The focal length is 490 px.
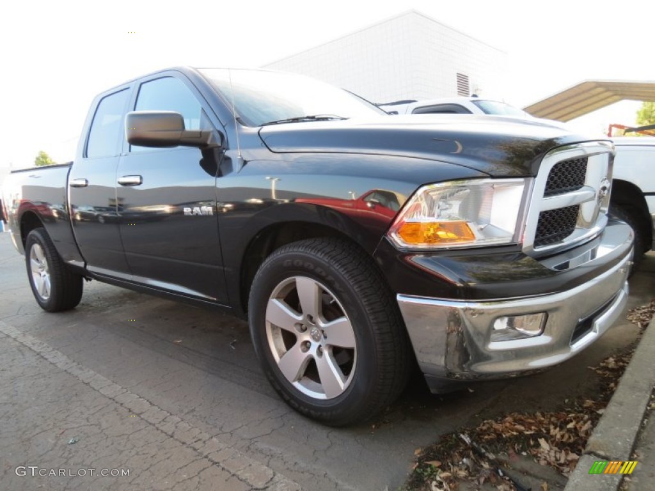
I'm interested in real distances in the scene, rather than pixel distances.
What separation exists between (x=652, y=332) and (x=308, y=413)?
207cm

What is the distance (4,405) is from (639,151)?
187 inches

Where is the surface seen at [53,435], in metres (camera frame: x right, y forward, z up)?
(-1.41, 2.49, -0.97)

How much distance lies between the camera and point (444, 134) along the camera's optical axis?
6.47ft

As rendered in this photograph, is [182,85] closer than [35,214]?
Yes

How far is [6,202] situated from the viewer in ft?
16.7

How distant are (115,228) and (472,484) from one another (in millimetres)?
2782

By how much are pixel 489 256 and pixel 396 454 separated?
3.24ft

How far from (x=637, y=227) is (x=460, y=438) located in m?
2.73

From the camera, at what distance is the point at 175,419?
8.40 ft

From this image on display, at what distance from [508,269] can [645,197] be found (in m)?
2.72

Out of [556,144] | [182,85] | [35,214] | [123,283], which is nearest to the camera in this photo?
[556,144]

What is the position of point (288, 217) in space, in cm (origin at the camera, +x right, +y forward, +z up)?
(-18, 226, 13)

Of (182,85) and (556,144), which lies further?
(182,85)

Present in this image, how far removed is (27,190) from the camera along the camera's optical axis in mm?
4609

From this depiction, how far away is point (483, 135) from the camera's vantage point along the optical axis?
1.93m

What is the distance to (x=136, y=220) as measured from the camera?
10.4 feet

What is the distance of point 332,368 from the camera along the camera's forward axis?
2.24 meters

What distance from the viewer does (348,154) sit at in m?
2.12

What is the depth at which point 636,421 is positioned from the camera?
2020 millimetres

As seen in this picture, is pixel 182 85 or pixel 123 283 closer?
pixel 182 85

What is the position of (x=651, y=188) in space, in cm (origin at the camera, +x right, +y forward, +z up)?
(248, 372, 44)

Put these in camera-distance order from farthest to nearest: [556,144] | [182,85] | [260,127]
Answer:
[182,85] > [260,127] > [556,144]
